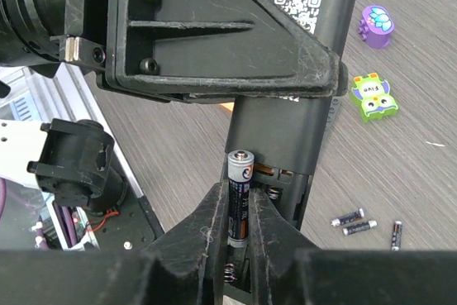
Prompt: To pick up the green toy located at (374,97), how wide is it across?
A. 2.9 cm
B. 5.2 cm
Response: B

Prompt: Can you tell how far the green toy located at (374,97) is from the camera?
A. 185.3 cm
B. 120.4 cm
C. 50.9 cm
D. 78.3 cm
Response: C

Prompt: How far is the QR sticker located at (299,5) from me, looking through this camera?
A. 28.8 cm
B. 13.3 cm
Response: B

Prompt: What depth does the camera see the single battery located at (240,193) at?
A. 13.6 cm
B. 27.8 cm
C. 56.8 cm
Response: A

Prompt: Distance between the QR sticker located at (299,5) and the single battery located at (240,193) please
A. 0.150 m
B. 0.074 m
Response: B

